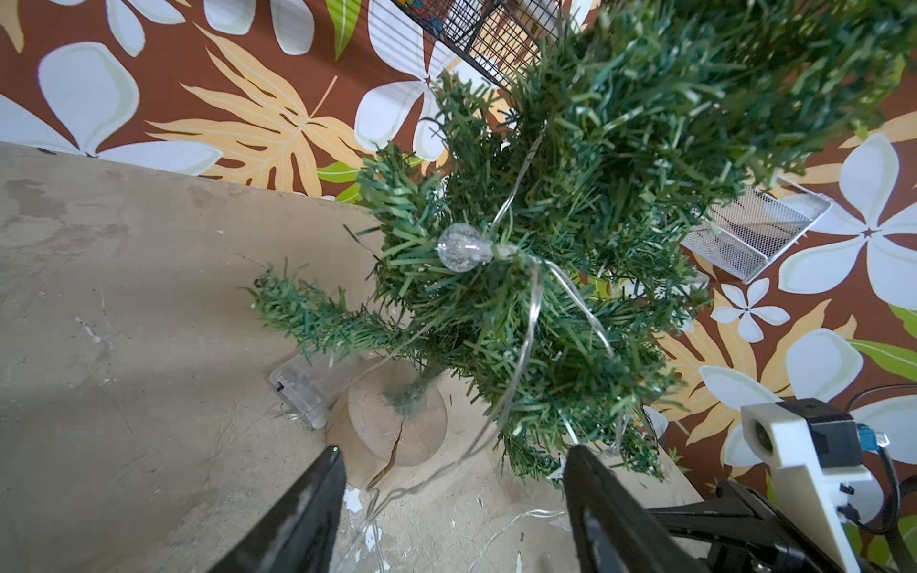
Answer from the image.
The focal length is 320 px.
remaining fingertip advance to the tree: 0.059 meters
lateral move to align with the tree: 0.074 meters to the right
wrist-cam vertical offset from the gripper axis to the tree: 0.091 meters up
